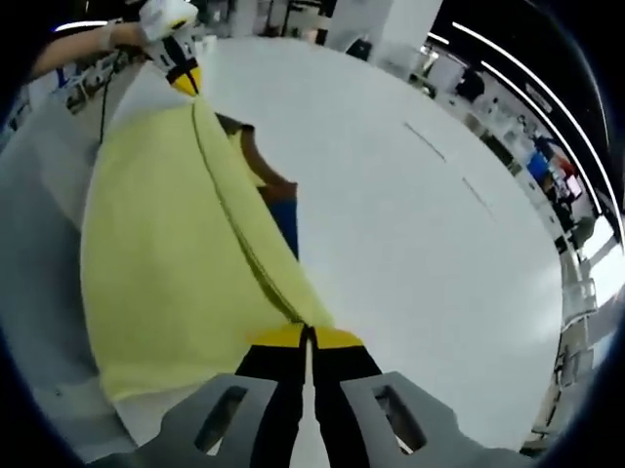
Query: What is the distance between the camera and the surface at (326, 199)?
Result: 0.198m
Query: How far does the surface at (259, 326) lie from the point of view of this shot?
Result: 0.124m
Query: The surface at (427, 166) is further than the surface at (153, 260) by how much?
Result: 0.159m
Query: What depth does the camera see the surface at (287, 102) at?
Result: 0.307m
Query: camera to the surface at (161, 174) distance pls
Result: 0.176m
